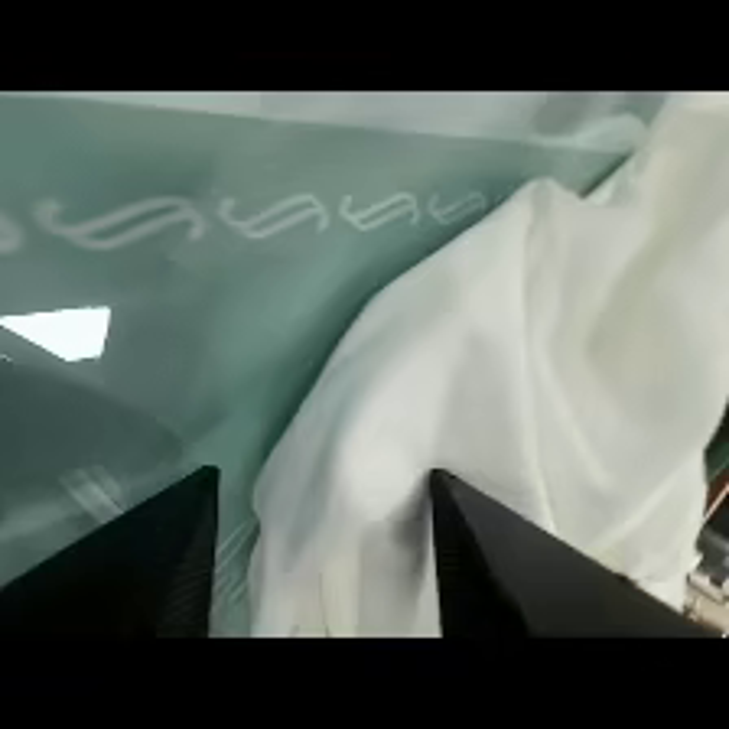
The point at (401, 206) or the point at (125, 122): which one is nearer the camera?
Answer:
The point at (125, 122) sits closer.
The point at (434, 122) or the point at (82, 278): which one is nearer the camera?
Answer:
The point at (82, 278) sits closer.
The point at (122, 154) or the point at (450, 144): which one is nearer the camera?
Answer:
The point at (122, 154) sits closer.
Depth to the point at (144, 213), please.
Answer:
0.133 meters, roughly.
how far is it the point at (125, 122) to the point at (144, 213)
Answer:
I get 0.017 meters.
Judging from the image, how far is the point at (434, 122) from the point at (82, 278)?
Answer:
I get 0.093 meters.
Let me check the distance from the point at (122, 154) to the point at (401, 206).
Answer:
Best guess: 0.082 meters.
